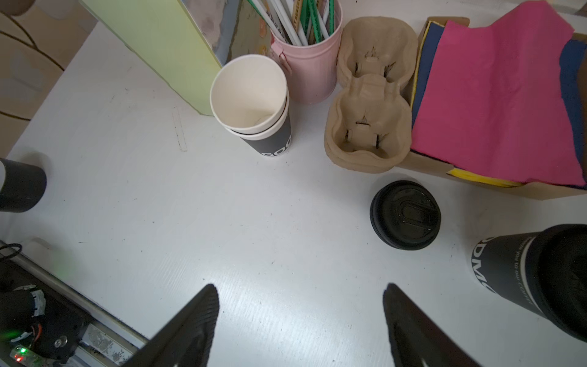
the black lid at x=404, y=207 distance from lens: 27.9 centimeters
the black lid at x=404, y=207 grasp width: 8.8 centimeters
the pink napkin at x=492, y=124 ↔ the black lid at x=404, y=207 distance: 15.5 centimeters
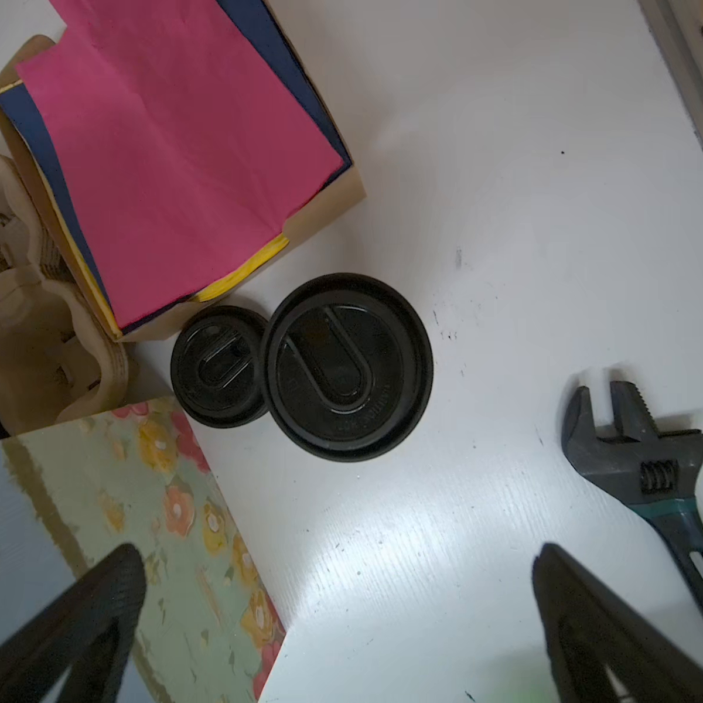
the black domed lid at x=346, y=345 distance from lens: 18.9 centimeters
the black domed lid at x=346, y=345 grasp width: 8.2 centimeters
